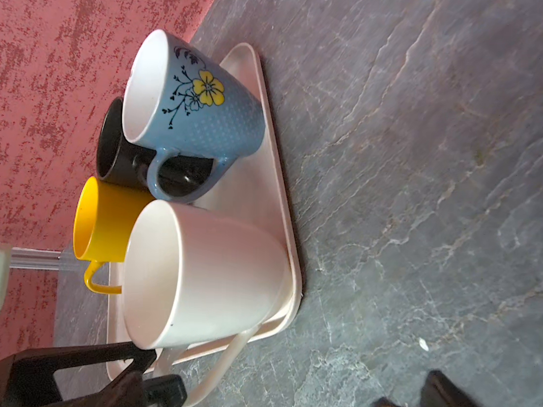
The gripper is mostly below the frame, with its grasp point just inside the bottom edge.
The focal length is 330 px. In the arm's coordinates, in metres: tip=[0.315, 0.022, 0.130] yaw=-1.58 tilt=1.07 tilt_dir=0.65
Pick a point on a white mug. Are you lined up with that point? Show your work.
White mug: at (207, 271)
Going straight down, the gripper lands at: (446, 357)
Error right in the picture ≈ -0.083 m
Error up in the picture ≈ 0.041 m
Picture right, in the arm's axes = (cos(yaw), sin(yaw)) = (cos(-1.58), sin(-1.58)) = (-0.009, -1.000)
Picture up, in the arm's axes = (-sin(yaw), cos(yaw)) = (1.000, -0.009)
Move = error right * picture right + error up * picture up = -0.083 * (-0.009, -1.000) + 0.041 * (1.000, -0.009) = (0.042, 0.083) m
Target = tip + move = (0.315, 0.022) + (0.042, 0.083) = (0.357, 0.105) m
Distance to move = sqrt(0.042^2 + 0.083^2) = 0.093 m
Lined up (within 0.02 m)? 0.093 >= 0.02, so no
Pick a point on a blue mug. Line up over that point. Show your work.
Blue mug: at (191, 109)
Going straight down, the gripper lands at: (446, 357)
Error right in the picture ≈ -0.119 m
Error up in the picture ≈ 0.154 m
Picture right, in the arm's axes = (cos(yaw), sin(yaw)) = (cos(-1.58), sin(-1.58)) = (-0.009, -1.000)
Picture up, in the arm's axes = (-sin(yaw), cos(yaw)) = (1.000, -0.009)
Move = error right * picture right + error up * picture up = -0.119 * (-0.009, -1.000) + 0.154 * (1.000, -0.009) = (0.155, 0.118) m
Target = tip + move = (0.315, 0.022) + (0.155, 0.118) = (0.470, 0.140) m
Distance to move = sqrt(0.155^2 + 0.118^2) = 0.195 m
Lined up before the move (within 0.02 m)? 0.195 >= 0.02, so no
